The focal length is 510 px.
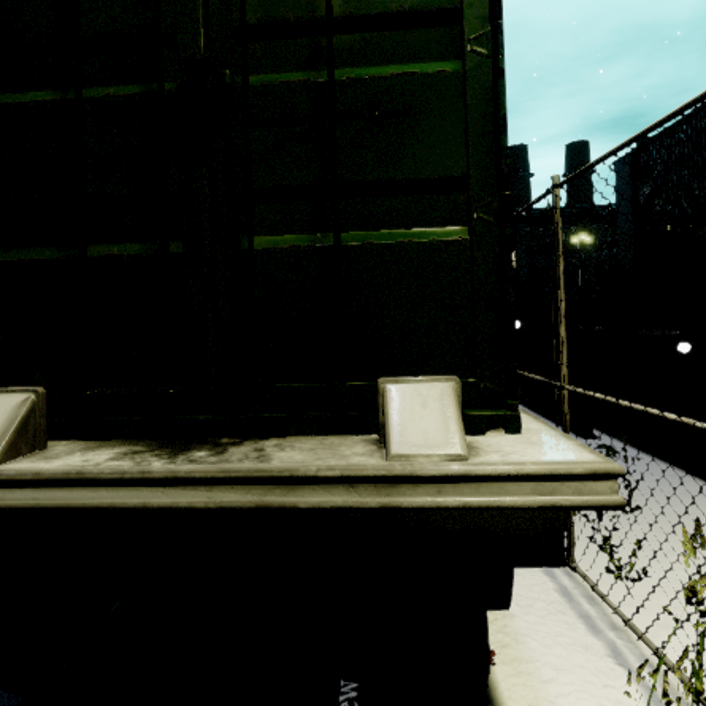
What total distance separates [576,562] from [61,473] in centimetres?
418

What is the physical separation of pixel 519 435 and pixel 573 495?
423 mm

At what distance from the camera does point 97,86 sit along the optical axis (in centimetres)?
216

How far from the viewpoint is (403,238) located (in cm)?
214

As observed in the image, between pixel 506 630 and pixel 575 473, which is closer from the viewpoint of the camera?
pixel 575 473

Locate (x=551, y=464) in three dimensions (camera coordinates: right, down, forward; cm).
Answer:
(63, 35, 170)

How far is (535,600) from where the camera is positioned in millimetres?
3632

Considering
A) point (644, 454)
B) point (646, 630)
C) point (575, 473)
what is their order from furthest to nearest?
point (644, 454) → point (646, 630) → point (575, 473)

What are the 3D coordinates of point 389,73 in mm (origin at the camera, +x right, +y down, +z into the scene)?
(155, -1196, 2092)

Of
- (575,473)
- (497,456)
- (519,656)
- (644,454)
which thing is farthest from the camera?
(644,454)

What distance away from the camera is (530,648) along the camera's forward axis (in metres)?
3.08

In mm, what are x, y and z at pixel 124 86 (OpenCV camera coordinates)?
(-1028, -1201, 2152)

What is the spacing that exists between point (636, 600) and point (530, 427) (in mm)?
2541

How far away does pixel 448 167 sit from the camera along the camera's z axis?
83.0 inches

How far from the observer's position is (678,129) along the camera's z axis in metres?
12.6

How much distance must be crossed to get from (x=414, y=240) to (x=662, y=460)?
22.7 feet

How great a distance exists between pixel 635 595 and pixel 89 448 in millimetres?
3907

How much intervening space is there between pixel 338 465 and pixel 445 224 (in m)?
1.11

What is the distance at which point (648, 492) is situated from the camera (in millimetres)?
6147

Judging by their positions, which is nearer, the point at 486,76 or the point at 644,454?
the point at 486,76

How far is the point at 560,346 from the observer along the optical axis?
4095mm

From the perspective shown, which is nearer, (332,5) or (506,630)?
(332,5)

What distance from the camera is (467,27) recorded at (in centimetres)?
205
